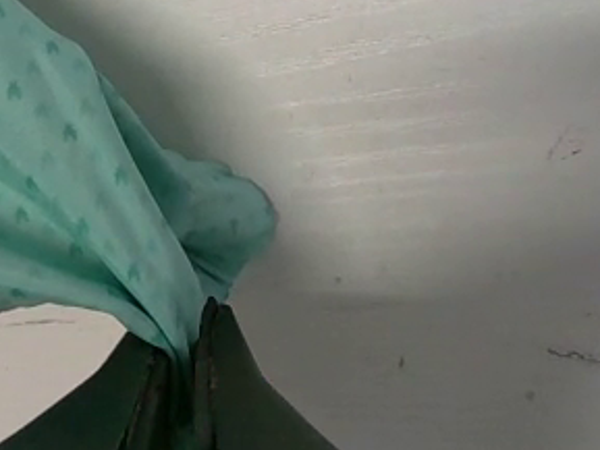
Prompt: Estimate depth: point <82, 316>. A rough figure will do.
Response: About 18 cm

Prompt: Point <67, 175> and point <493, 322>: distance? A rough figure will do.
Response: About 8 cm

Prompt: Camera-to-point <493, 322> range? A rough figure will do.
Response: About 16 cm

